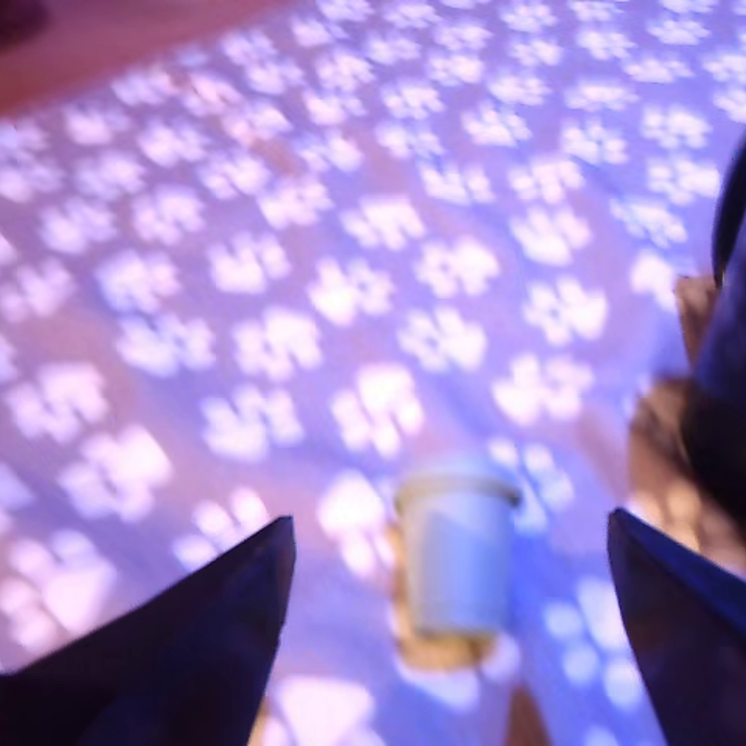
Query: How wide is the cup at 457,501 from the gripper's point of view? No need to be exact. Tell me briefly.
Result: 3 centimeters
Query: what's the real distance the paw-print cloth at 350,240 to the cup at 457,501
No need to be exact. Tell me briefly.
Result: Just about 16 centimeters.
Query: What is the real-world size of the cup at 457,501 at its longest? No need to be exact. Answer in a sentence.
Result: It measures roughly 4 centimeters.
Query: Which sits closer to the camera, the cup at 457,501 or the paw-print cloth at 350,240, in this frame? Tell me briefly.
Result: The cup, by the look of it.
